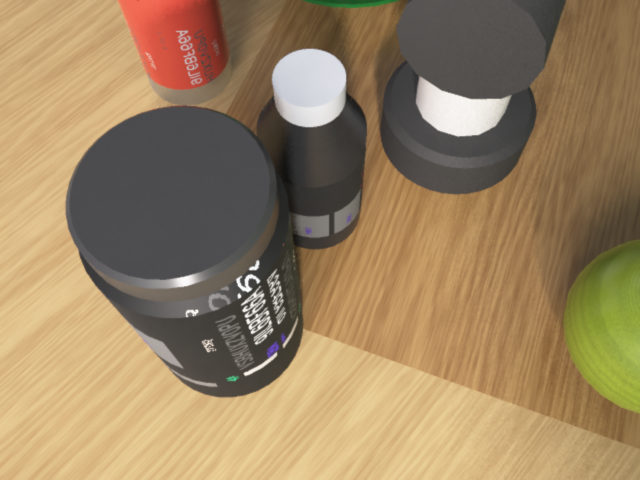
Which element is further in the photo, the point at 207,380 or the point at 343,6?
the point at 343,6

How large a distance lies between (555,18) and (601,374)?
150mm

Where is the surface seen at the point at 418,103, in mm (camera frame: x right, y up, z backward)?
(53, 73, -346)

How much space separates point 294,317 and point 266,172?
9.4cm

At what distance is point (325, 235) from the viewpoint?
33.7cm

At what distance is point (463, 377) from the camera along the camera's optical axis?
32.0 centimetres

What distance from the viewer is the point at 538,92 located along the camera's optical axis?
395 mm

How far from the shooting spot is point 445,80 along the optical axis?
29.2 cm

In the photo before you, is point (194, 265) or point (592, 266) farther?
point (592, 266)

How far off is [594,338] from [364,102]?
0.195m

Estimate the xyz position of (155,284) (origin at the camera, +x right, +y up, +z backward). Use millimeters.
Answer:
(-49, -13, -192)

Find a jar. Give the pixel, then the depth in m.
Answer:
(192, 245), 0.196 m

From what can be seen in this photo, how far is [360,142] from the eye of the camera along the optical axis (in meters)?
0.287

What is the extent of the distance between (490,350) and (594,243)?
0.086 m

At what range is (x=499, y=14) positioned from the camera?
24.9 cm

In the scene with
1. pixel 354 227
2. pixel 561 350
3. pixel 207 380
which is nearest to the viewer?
pixel 207 380

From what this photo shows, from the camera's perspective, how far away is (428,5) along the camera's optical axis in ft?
0.850

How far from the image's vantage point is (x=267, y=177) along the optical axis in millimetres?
206
